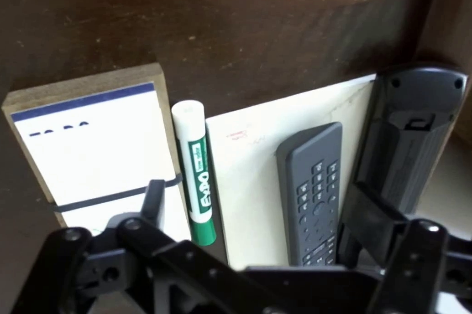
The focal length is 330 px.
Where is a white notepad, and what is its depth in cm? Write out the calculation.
Position in the image: (101, 159)
Edges: (35, 175), (176, 149)
Apparent span = √((176 − 35)² + (175 − 149)²) = 143 px
True span ≈ 7.9 cm
Depth = focal length × true span ÷ apparent span = 330 × 7.9 ÷ 143 = 18.2 cm
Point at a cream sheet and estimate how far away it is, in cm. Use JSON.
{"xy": [247, 182], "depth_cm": 24.4}
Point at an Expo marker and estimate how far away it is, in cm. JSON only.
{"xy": [195, 168], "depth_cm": 20.7}
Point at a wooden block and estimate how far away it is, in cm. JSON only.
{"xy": [83, 90], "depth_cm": 16.9}
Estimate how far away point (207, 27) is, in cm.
18.3
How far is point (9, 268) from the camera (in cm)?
24.5
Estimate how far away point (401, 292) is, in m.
0.076
